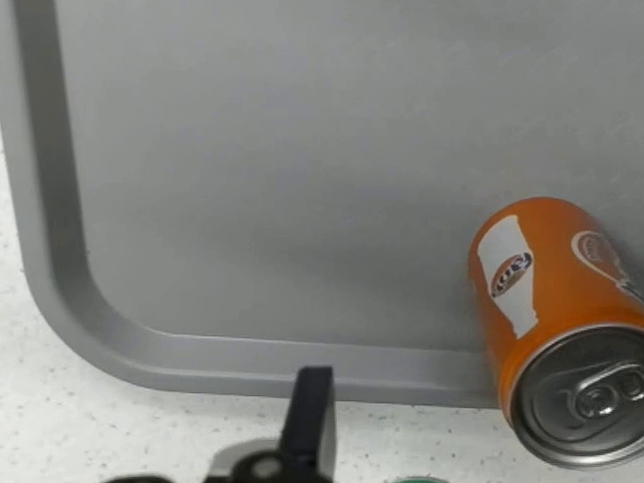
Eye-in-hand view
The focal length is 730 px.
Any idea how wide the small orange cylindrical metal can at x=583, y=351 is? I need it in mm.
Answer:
Around 53 mm
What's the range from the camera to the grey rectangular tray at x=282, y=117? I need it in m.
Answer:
Around 0.281 m
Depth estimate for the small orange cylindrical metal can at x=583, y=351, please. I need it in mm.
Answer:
Around 218 mm
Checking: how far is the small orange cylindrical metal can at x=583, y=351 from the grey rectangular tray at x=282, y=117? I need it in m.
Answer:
Around 0.146 m
